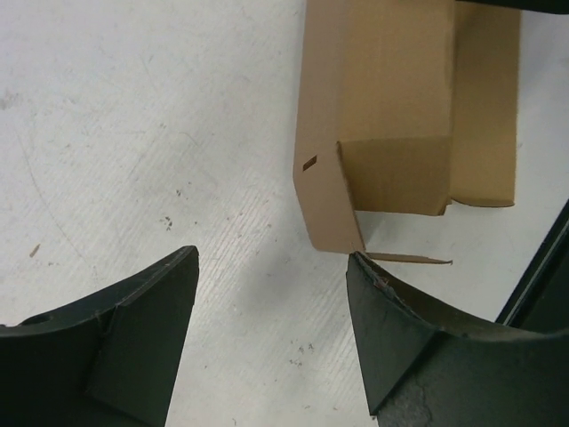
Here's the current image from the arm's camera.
Query: Quick one: depth of the spot at pixel (59, 127)?
Result: Roughly 0.290 m.
Query: How far from the camera would you say the spot at pixel (196, 149) is?
Result: Roughly 0.288 m.
Query: I'd like the distance from the camera to the spot at pixel (245, 305).
Result: Roughly 0.280 m.
Query: Say the depth of the spot at pixel (524, 174).
Result: Roughly 0.286 m.
Query: Depth to the spot at pixel (284, 168), please.
Result: Roughly 0.287 m.
Query: Any idea how far the spot at pixel (59, 127) is from the spot at pixel (524, 174)?
Result: Roughly 0.390 m.
Query: Need depth of the spot at pixel (254, 288) from the camera.
Result: Roughly 0.280 m.
Query: What depth would a depth sensor at the camera report for the spot at pixel (68, 306)?
Result: Roughly 0.086 m.
